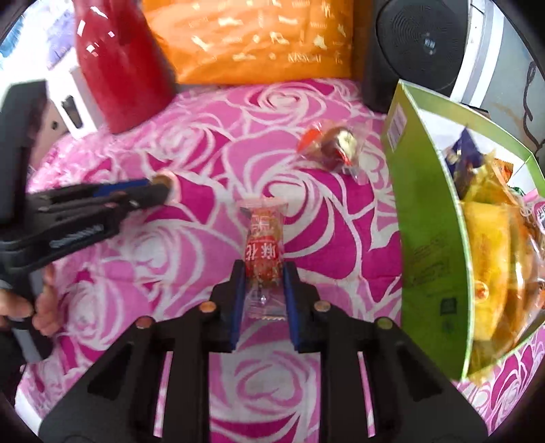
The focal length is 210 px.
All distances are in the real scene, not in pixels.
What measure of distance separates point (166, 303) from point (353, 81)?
0.343 m

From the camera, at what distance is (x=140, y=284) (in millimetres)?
129

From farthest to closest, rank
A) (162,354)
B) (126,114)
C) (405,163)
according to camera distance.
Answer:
(126,114) → (405,163) → (162,354)

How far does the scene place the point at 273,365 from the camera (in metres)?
0.098

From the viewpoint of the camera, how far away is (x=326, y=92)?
22.4 cm

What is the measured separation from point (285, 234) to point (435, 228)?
0.318 ft

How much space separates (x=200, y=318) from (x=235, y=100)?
0.246 meters

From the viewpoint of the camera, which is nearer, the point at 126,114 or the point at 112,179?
the point at 112,179

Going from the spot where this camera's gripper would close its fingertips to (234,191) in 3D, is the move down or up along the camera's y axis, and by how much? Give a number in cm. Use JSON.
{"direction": "up", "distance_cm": 5.5}

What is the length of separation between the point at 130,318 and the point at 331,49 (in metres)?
0.370

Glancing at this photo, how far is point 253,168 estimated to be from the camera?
0.174 metres

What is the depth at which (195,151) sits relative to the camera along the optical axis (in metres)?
0.194

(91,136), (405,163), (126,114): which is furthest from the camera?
(91,136)

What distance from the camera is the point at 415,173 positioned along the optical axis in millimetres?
111

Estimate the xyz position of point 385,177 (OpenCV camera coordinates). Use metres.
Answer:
(0.104, -0.032, 0.155)

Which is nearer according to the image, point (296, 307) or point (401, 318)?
point (296, 307)

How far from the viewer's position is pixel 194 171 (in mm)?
180

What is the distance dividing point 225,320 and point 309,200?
107 mm

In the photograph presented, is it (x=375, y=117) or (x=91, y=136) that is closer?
(x=375, y=117)

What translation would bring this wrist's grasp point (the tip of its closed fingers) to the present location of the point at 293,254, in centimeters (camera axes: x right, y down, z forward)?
(1.9, -1.1, 0.5)

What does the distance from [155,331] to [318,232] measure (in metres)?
0.114

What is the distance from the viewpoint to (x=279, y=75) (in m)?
0.235

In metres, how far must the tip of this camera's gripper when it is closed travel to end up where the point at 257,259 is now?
0.021

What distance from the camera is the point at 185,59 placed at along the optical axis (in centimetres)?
19.4

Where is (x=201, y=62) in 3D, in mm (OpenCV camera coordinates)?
(-77, -188, 202)

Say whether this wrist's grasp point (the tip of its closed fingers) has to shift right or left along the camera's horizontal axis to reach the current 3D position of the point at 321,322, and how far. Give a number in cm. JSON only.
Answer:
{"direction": "right", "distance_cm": 2.1}

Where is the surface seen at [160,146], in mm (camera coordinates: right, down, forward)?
(-115, -77, 207)
